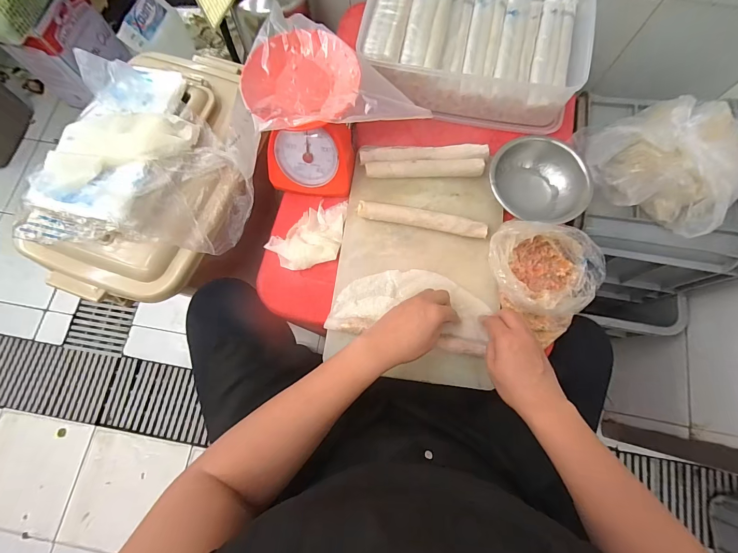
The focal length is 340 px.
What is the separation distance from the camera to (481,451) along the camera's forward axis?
0.49 metres

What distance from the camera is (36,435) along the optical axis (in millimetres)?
1077

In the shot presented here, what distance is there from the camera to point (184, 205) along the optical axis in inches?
21.31

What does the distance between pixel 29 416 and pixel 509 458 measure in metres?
1.44

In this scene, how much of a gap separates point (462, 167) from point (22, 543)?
1552mm

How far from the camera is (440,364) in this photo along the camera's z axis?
1.648 ft

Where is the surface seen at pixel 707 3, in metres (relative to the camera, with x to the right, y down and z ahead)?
(0.643, -0.519, 0.654)

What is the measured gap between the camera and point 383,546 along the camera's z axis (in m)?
0.19

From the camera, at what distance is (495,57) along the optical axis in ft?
1.97

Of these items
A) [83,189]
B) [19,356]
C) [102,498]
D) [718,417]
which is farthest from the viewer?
[19,356]

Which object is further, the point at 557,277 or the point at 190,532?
the point at 557,277

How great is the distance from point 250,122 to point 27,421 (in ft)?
4.24

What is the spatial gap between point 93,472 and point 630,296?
1584 mm

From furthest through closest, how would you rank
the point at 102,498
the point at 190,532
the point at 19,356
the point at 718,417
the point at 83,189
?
the point at 19,356, the point at 102,498, the point at 718,417, the point at 83,189, the point at 190,532

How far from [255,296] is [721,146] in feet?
2.56

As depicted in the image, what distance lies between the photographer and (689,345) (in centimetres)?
78.6

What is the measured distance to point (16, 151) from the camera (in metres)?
1.29

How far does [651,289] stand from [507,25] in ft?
2.12

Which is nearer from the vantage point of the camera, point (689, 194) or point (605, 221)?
point (689, 194)

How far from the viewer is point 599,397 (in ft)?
1.81

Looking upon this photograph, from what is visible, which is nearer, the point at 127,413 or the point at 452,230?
the point at 452,230

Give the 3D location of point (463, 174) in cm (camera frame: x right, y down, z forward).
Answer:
(16.1, -17.5, 58.7)

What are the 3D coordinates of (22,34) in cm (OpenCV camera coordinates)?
(-96.1, -67.1, 95.2)
